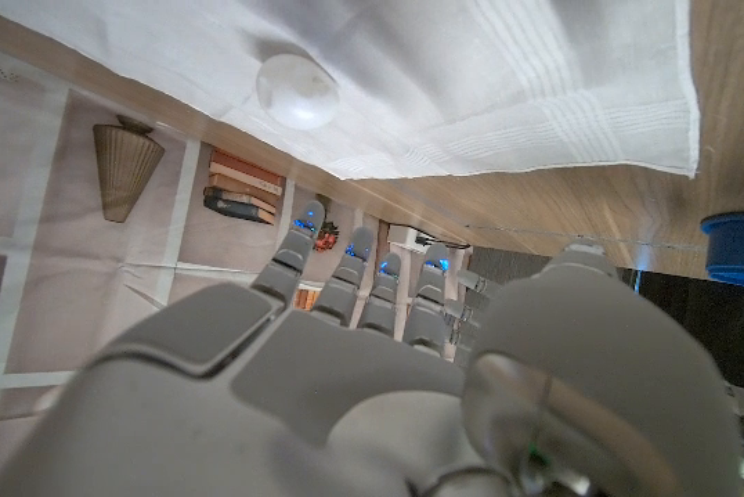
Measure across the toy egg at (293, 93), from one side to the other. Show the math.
Physical size ≈ 4.4 cm
Opposite edges: (271, 116), (320, 68)
Size in pixels = √((320 − 271)² + (116 − 68)²) = 69 px
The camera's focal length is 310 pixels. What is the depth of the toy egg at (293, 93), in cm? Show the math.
Distance = focal length × physical size ÷ size in pixels = 310 × 4.4 ÷ 69 = 19.8 cm
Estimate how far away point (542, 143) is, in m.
0.231
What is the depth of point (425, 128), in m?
0.258
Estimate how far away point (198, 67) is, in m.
0.255
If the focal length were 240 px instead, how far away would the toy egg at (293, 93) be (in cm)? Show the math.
Distance = focal length × physical size ÷ size in pixels = 240 × 4.4 ÷ 69 = 15.3 cm
